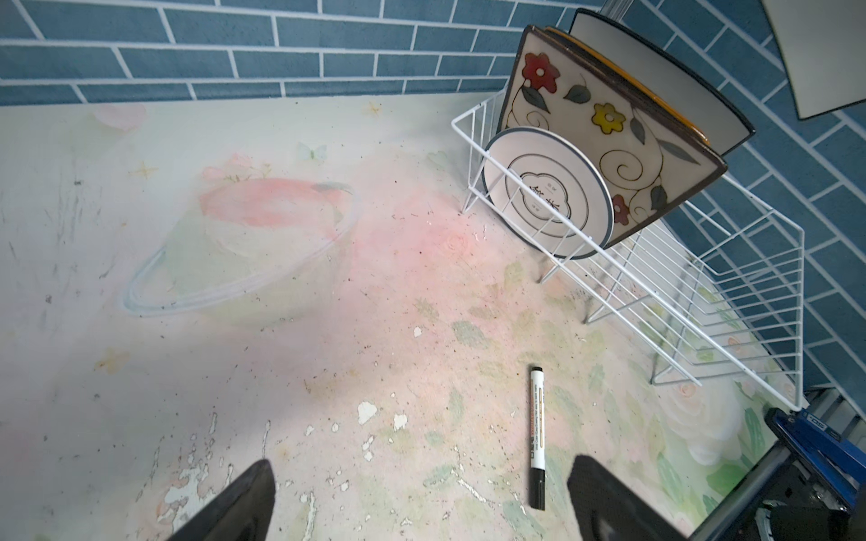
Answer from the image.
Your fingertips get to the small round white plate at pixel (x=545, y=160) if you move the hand 0.144 m right, 0.062 m up and 0.303 m forward.
